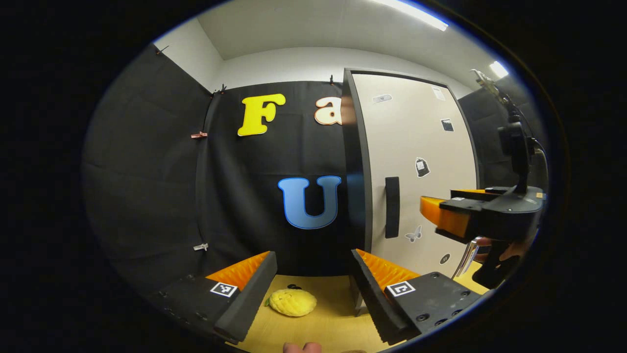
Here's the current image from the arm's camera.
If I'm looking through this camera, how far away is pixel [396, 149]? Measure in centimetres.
~32.0 cm

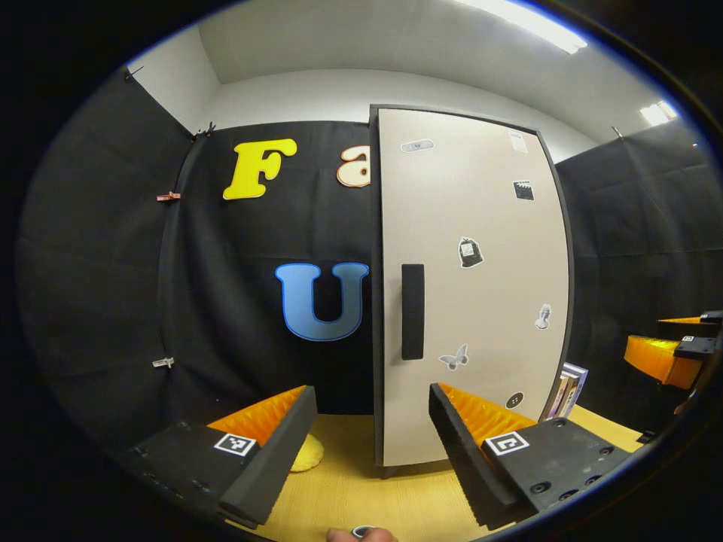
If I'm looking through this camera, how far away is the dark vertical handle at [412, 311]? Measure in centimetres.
~33.4 cm

